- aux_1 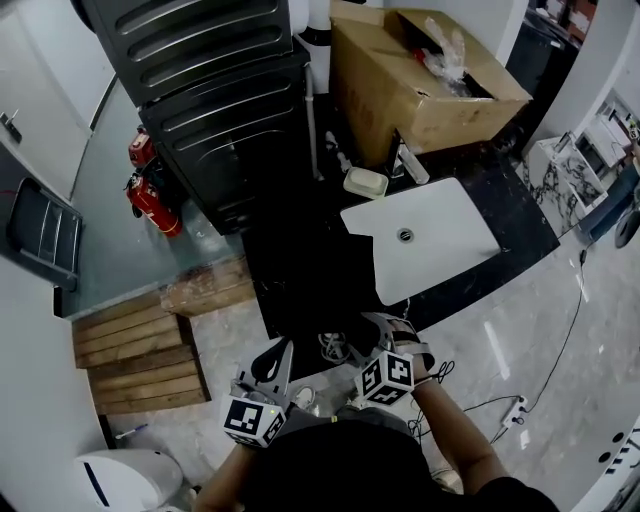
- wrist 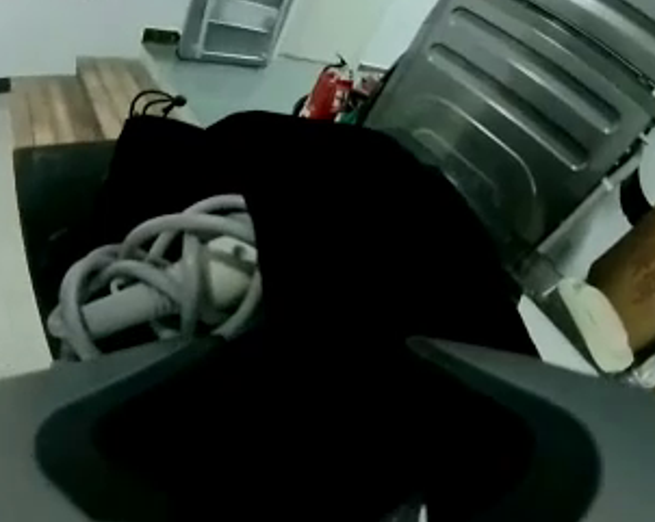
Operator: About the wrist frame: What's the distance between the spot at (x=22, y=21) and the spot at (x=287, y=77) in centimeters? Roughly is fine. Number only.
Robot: 158
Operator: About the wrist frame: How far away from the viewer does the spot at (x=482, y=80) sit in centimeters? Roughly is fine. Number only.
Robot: 59
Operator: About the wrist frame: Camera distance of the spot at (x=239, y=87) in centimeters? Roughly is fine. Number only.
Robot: 159
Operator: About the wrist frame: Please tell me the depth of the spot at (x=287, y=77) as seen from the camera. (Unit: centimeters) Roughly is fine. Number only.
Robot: 192
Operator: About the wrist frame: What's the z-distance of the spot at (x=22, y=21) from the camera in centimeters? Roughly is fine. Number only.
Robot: 86
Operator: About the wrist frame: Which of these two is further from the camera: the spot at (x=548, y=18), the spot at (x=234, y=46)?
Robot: spot at (x=234, y=46)
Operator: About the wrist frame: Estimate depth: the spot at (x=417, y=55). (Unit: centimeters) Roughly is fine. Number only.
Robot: 65
